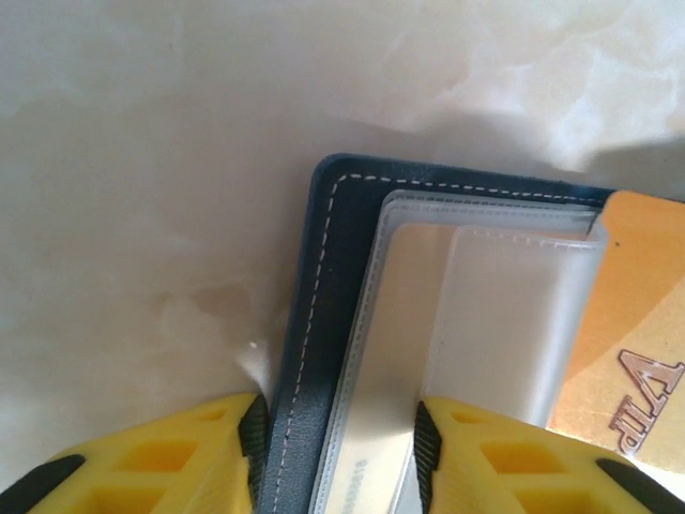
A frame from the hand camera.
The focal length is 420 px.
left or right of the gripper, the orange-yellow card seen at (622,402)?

right

